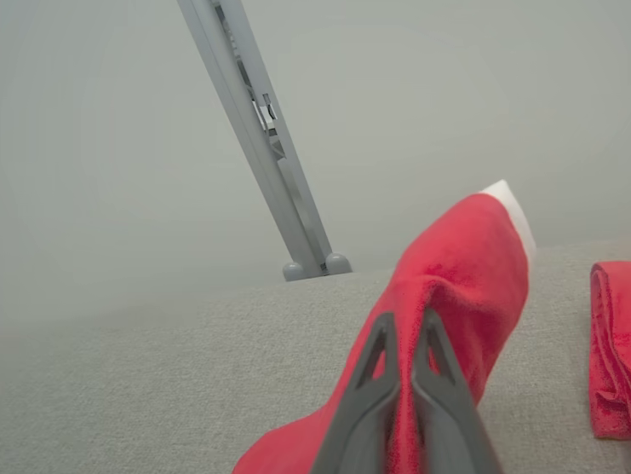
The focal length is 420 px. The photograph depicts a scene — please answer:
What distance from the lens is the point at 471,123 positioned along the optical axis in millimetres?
553

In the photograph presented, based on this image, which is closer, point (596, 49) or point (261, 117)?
point (596, 49)

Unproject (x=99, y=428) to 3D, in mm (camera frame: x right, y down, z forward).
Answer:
(-154, 138, 319)

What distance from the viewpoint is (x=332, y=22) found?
0.56 metres

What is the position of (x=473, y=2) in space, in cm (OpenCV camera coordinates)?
(18.6, -27.7, 49.6)

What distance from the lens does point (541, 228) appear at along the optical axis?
0.57 metres

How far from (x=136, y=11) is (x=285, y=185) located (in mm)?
290

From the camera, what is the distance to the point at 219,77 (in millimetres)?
642

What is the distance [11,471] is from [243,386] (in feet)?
0.56

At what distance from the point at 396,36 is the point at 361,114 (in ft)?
0.35

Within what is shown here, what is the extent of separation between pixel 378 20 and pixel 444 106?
131 mm

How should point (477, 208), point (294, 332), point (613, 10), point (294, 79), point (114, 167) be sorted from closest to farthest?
point (477, 208) → point (294, 332) → point (613, 10) → point (294, 79) → point (114, 167)

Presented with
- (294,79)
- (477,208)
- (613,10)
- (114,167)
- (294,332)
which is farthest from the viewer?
(114,167)

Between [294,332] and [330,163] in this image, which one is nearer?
[294,332]

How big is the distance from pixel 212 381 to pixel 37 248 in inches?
27.82

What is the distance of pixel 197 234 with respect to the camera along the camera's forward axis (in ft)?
2.53

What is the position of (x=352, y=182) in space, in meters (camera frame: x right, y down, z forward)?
(0.057, -0.082, 0.654)

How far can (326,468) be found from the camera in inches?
2.38

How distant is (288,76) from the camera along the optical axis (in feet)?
2.02

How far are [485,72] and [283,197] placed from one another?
34.7 cm

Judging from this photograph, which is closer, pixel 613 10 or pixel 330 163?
pixel 613 10

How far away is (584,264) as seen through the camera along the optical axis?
29.7cm

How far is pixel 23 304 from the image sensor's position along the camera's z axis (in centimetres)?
96.5
